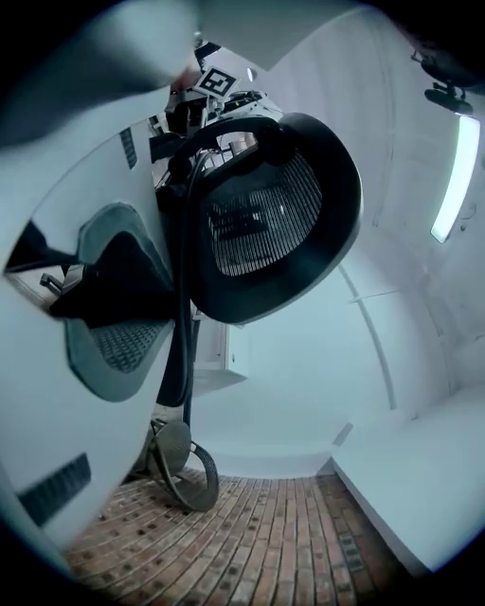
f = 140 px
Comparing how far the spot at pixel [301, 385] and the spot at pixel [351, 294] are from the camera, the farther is the spot at pixel [351, 294].
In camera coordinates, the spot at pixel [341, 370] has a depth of 4 feet.
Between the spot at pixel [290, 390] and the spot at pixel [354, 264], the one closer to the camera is the spot at pixel [290, 390].
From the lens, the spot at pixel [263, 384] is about 4 feet away.
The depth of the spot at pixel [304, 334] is 5 feet.
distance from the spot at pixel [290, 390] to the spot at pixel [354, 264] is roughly 6 feet
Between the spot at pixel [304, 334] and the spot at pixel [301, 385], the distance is 2 feet.
